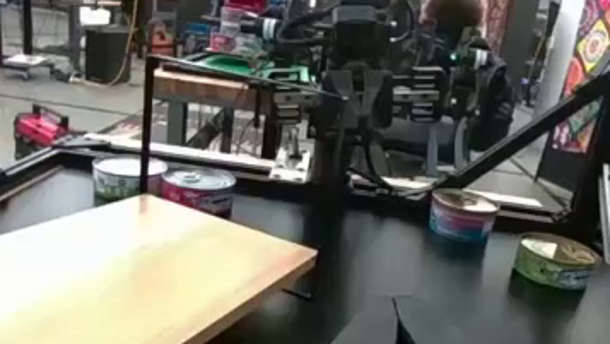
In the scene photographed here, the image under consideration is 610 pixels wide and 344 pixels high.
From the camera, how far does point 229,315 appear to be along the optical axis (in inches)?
14.72

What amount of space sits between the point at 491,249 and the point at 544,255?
3.62 inches

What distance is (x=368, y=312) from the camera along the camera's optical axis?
0.095m

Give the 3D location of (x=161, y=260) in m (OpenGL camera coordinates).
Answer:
(-0.110, -0.069, -0.432)

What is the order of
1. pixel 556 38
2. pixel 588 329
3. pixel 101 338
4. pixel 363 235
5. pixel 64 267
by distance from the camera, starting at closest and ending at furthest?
pixel 101 338
pixel 64 267
pixel 588 329
pixel 363 235
pixel 556 38

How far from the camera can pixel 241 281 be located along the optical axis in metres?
0.417

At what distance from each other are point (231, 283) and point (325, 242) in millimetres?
225

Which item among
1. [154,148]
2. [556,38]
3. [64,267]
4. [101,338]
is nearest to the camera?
[101,338]

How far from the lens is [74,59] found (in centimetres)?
473.2

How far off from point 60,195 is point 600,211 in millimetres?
681

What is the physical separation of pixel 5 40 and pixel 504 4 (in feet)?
13.377

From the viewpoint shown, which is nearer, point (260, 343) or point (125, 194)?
point (260, 343)

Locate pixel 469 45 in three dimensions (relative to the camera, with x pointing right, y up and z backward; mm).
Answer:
(553, 421, -1870)

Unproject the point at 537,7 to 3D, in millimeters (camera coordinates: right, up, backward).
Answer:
(1755, 1229, -4173)

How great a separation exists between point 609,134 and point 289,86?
44.3 centimetres

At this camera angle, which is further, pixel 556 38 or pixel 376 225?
pixel 556 38

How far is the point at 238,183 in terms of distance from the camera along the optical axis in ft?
2.528

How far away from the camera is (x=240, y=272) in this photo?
1.406 ft

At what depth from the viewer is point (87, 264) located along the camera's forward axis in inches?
16.14

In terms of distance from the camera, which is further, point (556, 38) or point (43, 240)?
point (556, 38)

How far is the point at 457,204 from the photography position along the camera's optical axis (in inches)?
27.36

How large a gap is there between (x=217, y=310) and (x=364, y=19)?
337mm

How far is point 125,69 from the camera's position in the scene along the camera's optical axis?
4.701 m
